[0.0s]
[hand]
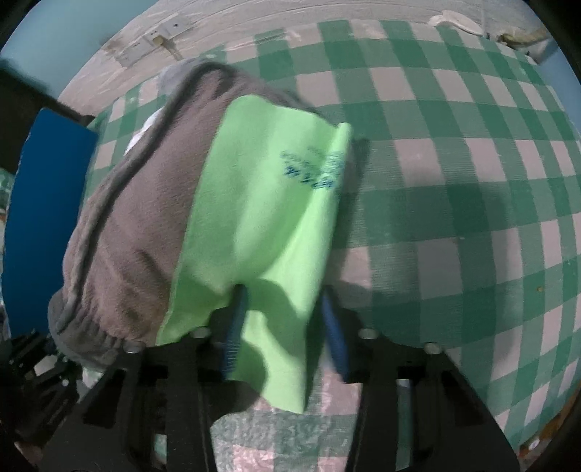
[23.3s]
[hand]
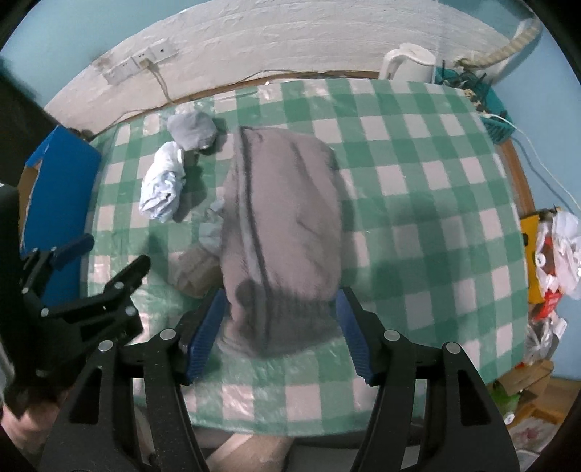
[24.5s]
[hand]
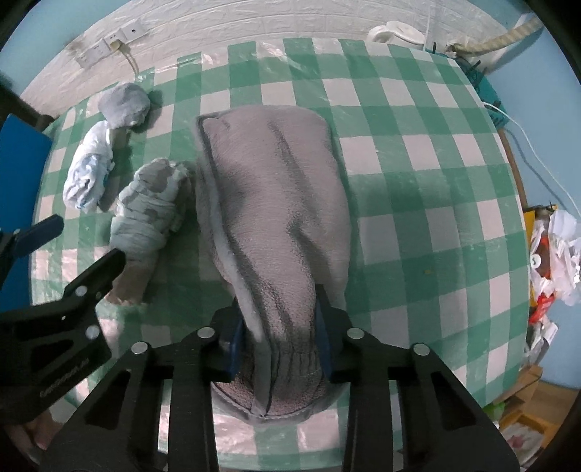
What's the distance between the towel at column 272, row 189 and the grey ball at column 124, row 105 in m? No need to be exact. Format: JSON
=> {"estimate_m": 0.18}
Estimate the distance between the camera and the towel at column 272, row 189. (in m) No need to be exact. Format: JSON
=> {"estimate_m": 0.12}
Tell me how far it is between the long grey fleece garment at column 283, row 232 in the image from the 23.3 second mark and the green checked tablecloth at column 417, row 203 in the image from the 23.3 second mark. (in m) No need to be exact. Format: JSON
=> {"estimate_m": 0.15}
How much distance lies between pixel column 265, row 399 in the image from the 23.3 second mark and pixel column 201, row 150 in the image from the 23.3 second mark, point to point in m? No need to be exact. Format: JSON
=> {"estimate_m": 0.29}
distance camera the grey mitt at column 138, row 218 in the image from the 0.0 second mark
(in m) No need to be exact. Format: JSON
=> {"estimate_m": 0.09}
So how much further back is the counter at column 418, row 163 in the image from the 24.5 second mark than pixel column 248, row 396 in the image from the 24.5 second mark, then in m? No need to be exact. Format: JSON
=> {"estimate_m": 0.07}
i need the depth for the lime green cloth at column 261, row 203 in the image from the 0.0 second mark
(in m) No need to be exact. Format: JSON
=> {"estimate_m": 0.10}
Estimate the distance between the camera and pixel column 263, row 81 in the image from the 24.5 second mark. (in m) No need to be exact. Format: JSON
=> {"estimate_m": 0.18}
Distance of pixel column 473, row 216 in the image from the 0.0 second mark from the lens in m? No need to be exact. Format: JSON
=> {"estimate_m": 0.11}
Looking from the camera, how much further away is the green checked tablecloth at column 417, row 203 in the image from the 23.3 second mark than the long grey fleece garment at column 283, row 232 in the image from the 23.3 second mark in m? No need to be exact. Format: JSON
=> {"estimate_m": 0.03}
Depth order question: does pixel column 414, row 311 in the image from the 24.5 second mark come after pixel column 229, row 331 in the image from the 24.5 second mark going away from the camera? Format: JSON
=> {"estimate": true}
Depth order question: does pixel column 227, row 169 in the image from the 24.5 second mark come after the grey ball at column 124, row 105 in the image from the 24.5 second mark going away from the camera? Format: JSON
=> {"estimate": false}
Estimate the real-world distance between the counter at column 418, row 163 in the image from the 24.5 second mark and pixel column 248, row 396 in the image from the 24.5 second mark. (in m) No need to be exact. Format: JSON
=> {"estimate_m": 0.21}
